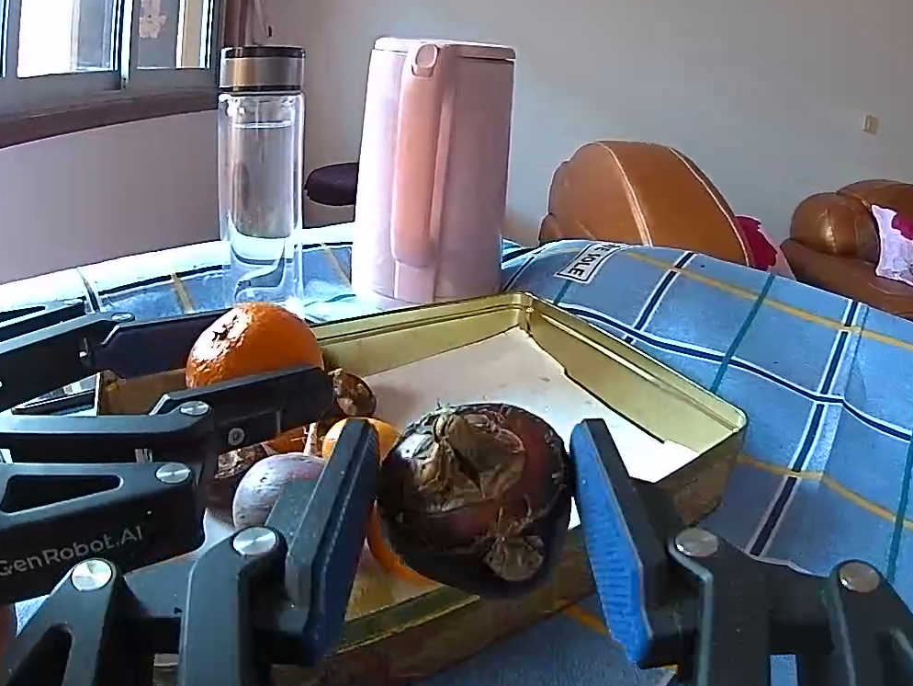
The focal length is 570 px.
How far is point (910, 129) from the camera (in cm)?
220.0
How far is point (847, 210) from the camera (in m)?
2.115
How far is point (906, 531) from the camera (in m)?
0.225
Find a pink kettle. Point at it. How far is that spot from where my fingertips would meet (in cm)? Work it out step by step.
Where the fingertips would meet: at (475, 443), depth ≈ 12.9 cm
Pink kettle: at (435, 125), depth ≈ 37.1 cm
Forward = object depth - fingertip depth = 37.1 - 12.9 = 24.2 cm
Right of the fingertips ≈ -2.5 cm
Down from the fingertips ≈ -14.6 cm
Total distance = √(forward² + right² + down²) = √(24.2² + (-2.5)² + (-14.6)²) = 28.4 cm
